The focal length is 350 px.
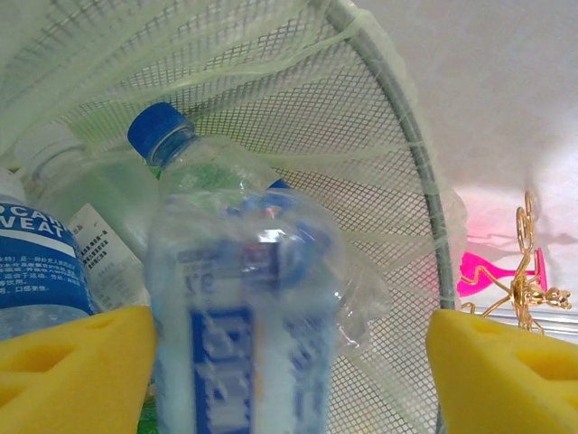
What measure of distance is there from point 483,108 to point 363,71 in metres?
0.28

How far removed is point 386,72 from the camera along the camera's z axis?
164 mm

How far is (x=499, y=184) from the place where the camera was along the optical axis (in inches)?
18.25

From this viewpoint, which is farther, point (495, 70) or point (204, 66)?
point (495, 70)

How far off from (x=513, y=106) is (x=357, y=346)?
305mm

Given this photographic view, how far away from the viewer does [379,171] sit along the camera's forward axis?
20.4 cm

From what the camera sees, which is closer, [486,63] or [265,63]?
[265,63]

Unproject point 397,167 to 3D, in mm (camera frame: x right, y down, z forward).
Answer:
(62, -27, 200)

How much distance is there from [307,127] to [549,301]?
0.40m

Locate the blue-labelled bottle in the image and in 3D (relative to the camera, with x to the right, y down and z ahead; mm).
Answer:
[240, 362], at (-13, 41, 98)

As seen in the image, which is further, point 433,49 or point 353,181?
point 433,49

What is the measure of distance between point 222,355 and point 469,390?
0.199 feet

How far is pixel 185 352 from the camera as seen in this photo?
0.317 ft

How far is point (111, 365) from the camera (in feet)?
0.24

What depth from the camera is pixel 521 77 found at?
1.108 ft

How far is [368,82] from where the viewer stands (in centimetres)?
16.7

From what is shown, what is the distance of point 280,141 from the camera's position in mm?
207

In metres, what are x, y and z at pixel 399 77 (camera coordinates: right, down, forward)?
(0.054, -0.066, 0.169)
